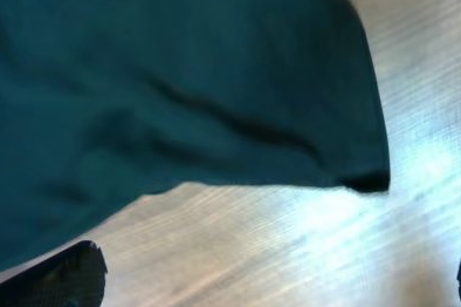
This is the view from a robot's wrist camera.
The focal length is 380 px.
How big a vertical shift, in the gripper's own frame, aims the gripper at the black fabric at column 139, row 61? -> up: 0.005 meters
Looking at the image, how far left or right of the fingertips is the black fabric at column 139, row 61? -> left: 0.094 meters
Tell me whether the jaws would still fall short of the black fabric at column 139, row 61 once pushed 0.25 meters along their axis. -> no
